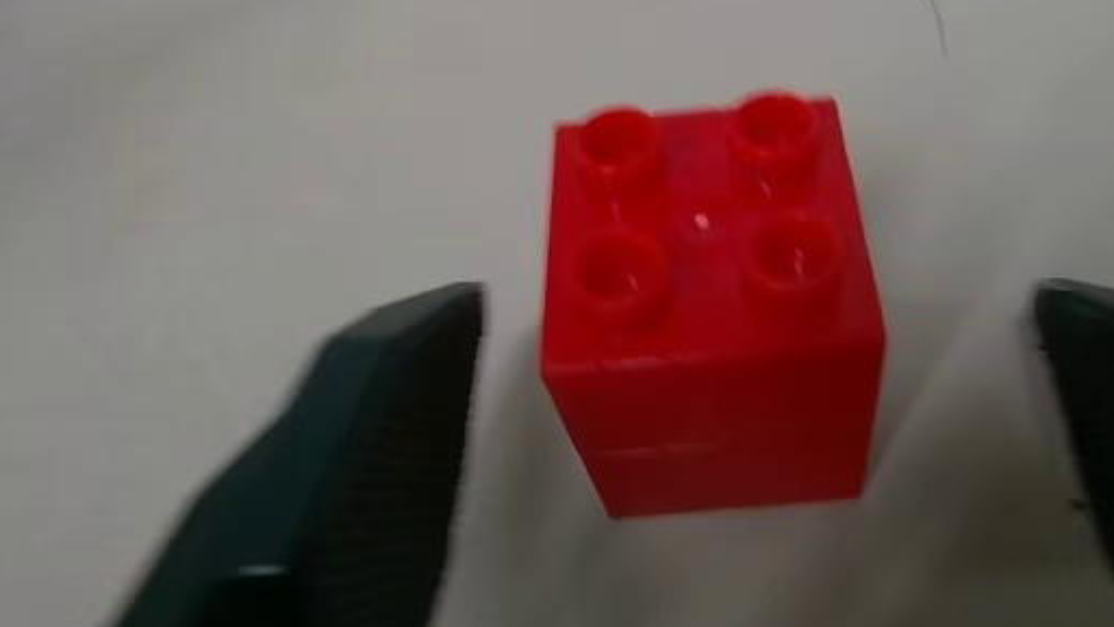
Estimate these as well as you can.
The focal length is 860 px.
Side to side, the width of the red cube is about 29mm.
In real life, the red cube is about 42mm long.
